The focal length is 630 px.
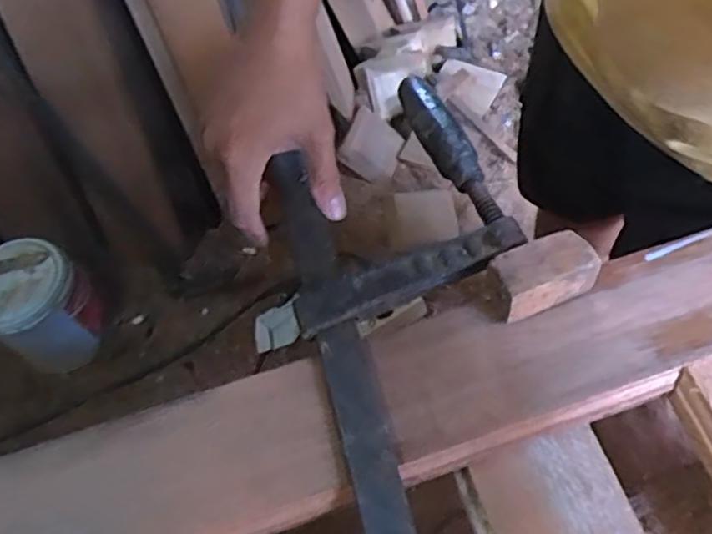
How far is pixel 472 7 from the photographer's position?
1566 mm

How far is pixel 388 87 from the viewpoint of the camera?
4.562 feet

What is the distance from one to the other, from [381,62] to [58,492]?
1175mm

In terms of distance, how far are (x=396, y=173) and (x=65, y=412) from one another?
82.2 centimetres

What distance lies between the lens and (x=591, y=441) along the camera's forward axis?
0.428 metres

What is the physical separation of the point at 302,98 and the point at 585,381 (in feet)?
0.878

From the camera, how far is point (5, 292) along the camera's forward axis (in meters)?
1.095

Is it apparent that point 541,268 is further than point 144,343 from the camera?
No

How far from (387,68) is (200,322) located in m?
0.673

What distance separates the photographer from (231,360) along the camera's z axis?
1.233 m

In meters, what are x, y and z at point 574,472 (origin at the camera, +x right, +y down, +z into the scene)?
(0.147, 0.138, 0.420)

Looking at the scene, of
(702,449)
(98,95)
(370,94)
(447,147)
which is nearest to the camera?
(702,449)

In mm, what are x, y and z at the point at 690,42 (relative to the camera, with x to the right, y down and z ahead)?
(164, -110, 305)

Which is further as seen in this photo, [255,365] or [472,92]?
[472,92]

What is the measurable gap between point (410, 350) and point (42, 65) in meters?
0.937

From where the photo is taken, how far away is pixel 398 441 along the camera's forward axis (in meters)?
0.404

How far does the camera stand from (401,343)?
1.410 ft

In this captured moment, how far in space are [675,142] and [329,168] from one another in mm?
254

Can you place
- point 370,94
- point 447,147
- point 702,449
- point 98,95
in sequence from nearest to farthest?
1. point 702,449
2. point 447,147
3. point 98,95
4. point 370,94

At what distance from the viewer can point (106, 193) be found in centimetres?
121.2

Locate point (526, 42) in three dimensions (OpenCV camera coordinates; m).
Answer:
(0.416, -0.547, 1.534)

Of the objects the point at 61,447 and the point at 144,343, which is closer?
the point at 61,447

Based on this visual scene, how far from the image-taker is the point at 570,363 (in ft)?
1.378
